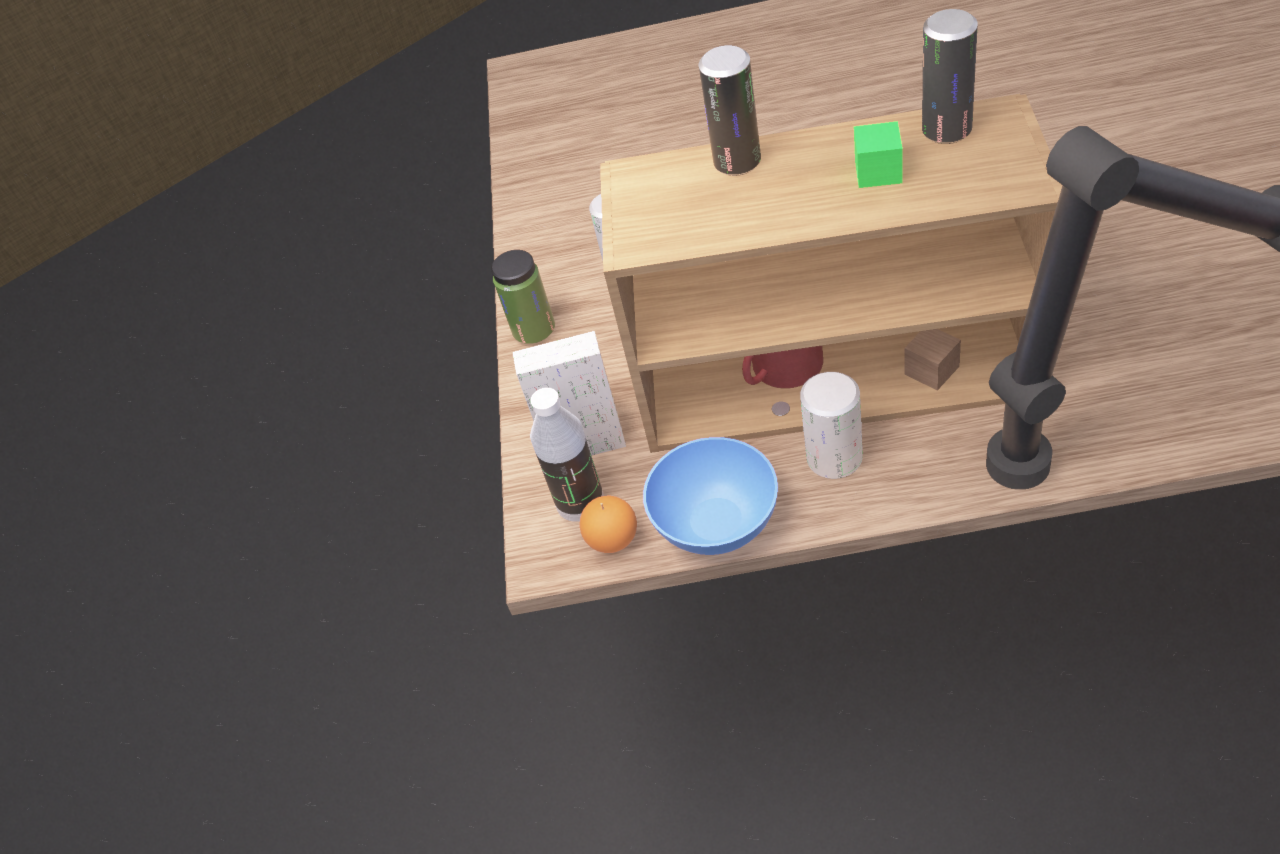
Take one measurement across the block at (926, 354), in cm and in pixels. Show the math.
True size ~ 6.8 cm
Edges: (907, 345), (956, 368)
Size in pixels = sqrt((956 - 907)**2 + (368 - 345)**2) = 54 px
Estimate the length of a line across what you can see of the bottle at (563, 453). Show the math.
True size ~ 5.8 cm
Edges: (539, 463), (587, 445)
Size in pixels = sqrt((587 - 539)**2 + (463 - 445)**2) = 51 px
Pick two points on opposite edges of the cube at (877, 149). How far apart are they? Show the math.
True size ~ 6.3 cm
Edges: (875, 124), (881, 185)
Size in pixels = sqrt((881 - 875)**2 + (185 - 124)**2) = 61 px
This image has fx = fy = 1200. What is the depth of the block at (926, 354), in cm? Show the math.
Depth = focal length * true size / size in pixels = 1200 * 6.8 / 54 = 151.1 cm
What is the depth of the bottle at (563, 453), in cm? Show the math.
Depth = focal length * true size / size in pixels = 1200 * 5.8 / 51 = 136.5 cm
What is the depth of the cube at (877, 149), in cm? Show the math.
Depth = focal length * true size / size in pixels = 1200 * 6.3 / 61 = 123.9 cm
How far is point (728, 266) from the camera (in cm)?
144.7
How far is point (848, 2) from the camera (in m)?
2.044
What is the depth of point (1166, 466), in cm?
135.1
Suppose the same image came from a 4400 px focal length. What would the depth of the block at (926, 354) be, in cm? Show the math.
Depth = focal length * true size / size in pixels = 4400 * 6.8 / 54 = 554.1 cm
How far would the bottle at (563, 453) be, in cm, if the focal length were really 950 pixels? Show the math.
Depth = focal length * true size / size in pixels = 950 * 5.8 / 51 = 108.0 cm
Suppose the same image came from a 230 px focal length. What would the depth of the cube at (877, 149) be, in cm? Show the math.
Depth = focal length * true size / size in pixels = 230 * 6.3 / 61 = 23.8 cm
